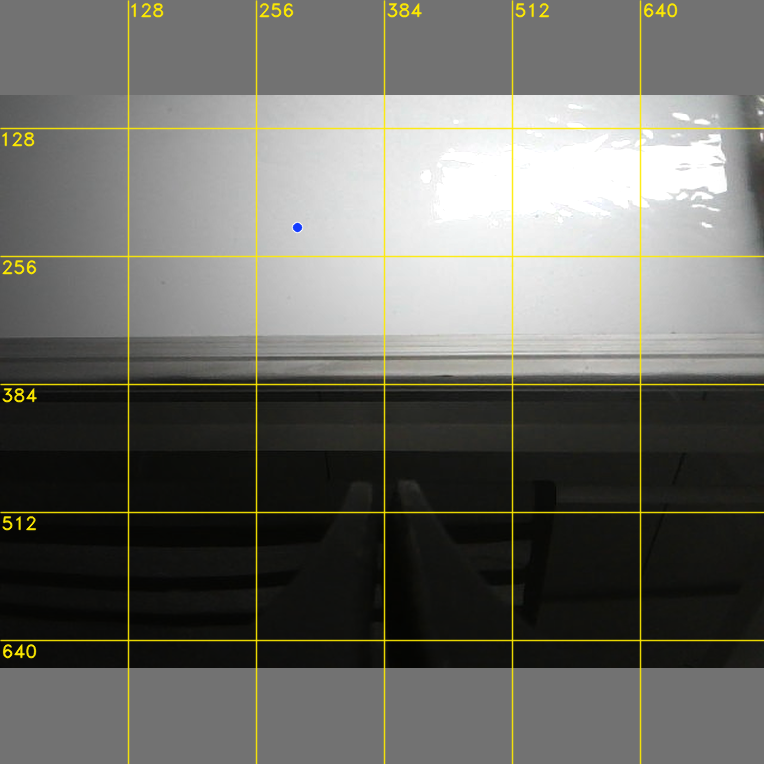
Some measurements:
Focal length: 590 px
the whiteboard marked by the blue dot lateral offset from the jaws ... Left: 3 cm.
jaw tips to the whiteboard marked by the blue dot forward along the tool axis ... 16 cm.
